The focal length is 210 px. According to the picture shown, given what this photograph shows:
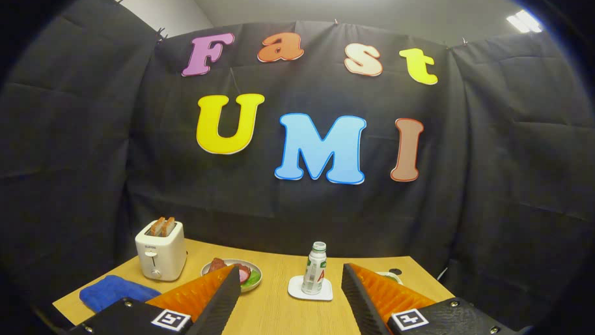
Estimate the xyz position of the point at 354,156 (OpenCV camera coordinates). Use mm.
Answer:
(180, -43, 649)

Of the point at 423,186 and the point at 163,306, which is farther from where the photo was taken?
the point at 423,186

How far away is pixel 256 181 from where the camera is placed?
66.2cm

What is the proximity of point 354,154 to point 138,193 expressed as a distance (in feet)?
2.833

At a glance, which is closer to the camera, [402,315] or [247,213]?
[402,315]

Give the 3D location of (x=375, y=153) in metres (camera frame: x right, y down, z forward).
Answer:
(0.249, -0.054, 0.642)

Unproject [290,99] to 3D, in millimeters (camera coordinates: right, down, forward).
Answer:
(-24, -255, 651)

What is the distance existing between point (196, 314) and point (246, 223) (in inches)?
24.88

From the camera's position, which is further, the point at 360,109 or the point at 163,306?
the point at 360,109

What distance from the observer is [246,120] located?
2.169 feet

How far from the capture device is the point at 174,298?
0.239 feet

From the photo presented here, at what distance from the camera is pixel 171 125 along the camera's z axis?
2.198 feet

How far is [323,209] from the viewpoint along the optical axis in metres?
0.659

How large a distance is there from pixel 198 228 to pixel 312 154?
0.506 m

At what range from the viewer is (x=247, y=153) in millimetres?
663

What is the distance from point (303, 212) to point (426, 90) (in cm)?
68.3

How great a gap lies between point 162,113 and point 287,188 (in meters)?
0.591

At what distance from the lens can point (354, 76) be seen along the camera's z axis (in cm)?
64.3

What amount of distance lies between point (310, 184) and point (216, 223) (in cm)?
36.4

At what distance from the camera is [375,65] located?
634mm

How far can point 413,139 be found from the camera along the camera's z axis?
0.637 metres
